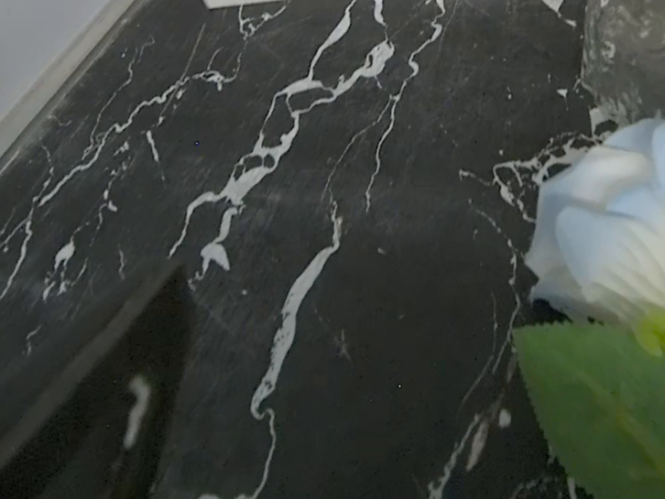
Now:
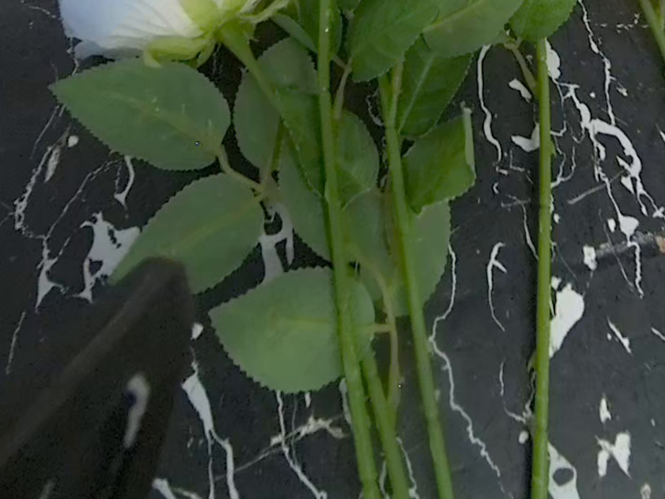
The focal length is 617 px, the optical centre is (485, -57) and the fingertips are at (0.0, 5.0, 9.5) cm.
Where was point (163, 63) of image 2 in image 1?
[663, 351]
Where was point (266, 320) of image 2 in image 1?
out of view
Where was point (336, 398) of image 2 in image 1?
out of view
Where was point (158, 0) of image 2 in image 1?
[662, 250]
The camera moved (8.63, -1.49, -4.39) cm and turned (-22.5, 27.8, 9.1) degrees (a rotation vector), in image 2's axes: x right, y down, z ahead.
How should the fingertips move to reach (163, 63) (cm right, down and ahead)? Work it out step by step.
Match in image 1: (663, 351)
Lens distortion: small
Without the rotation = (663, 351) rotated by (22.5, -27.8, -9.1) degrees = (386, 49)
Parallax in x = 386 - 163 = 223 px
Pixels from centre = 386 - 485 = -99 px
Depth = (focal length × move right - pixels from centre × move ahead) / parallax = (617 × 8.63 - (-99) × (-4.39)) / 223 = (5324.71 - 434.61) / 223 = 4890.1 / 223 = 21.9 cm
Right of the camera ≈ -11.4 cm
Down from the camera ≈ 4.0 cm
From the fingertips = (right, down, depth) - fingertips = (-11.4, 4.0, 21.9) - (0.0, 5.0, 9.5) = (-11.4, -1.0, 12.4) cm
Between the fingers? no
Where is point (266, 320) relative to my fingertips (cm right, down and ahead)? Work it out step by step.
Match in image 1: out of view, so can't triangulate
Depth by eye ≈ 20.2 cm
Right of the camera ≈ -7.2 cm
Down from the camera ≈ 11.6 cm
From the fingertips = (right, down, depth) - fingertips = (-7.2, 11.6, 20.2) - (0.0, 5.0, 9.5) = (-7.2, 6.6, 10.7) cm
Between the fingers? no
